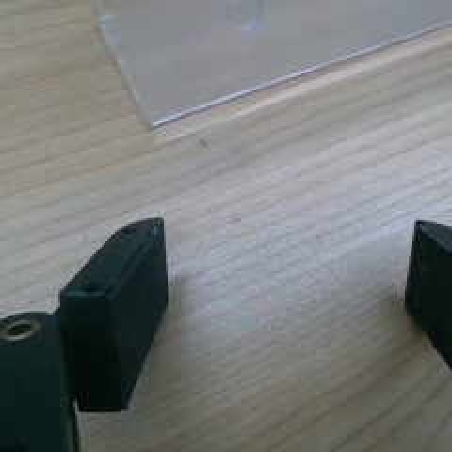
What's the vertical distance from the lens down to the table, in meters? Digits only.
0.103
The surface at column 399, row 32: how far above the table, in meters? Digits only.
0.000
